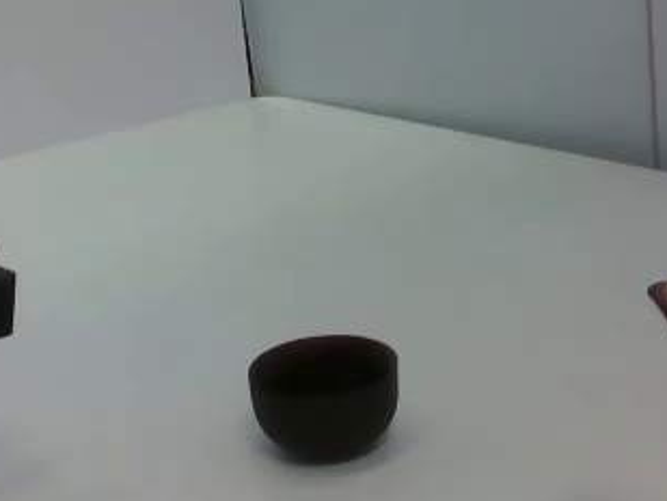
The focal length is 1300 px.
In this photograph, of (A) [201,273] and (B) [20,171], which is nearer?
(A) [201,273]

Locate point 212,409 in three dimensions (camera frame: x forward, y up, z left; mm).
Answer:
(487, -59, 45)

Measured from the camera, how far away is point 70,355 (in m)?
0.55

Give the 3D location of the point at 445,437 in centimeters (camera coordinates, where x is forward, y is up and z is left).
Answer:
(45.0, -6.3, -3.8)

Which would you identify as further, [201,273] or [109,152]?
[109,152]

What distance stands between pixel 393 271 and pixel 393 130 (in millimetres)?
276

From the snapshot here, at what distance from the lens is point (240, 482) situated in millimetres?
432

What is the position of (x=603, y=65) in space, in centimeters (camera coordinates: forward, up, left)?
(74.4, 10.5, -15.2)

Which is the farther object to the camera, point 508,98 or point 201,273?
point 508,98

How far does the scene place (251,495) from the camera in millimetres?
424

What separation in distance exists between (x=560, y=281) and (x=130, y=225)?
10.24 inches

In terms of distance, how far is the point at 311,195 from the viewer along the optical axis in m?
0.75

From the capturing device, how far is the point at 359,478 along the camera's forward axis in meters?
0.43

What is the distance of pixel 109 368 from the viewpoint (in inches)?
21.04

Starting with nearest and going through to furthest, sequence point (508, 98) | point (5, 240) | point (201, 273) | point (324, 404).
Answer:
point (324, 404) < point (201, 273) < point (5, 240) < point (508, 98)

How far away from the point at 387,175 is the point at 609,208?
148 millimetres

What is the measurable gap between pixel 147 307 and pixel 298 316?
0.08m

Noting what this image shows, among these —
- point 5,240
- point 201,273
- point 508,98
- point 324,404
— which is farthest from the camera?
point 508,98

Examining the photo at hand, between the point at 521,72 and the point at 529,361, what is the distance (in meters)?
0.33

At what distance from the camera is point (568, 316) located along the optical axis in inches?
21.41

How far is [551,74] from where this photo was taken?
0.78 m

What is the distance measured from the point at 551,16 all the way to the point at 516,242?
0.19 metres

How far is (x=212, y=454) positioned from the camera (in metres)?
0.45
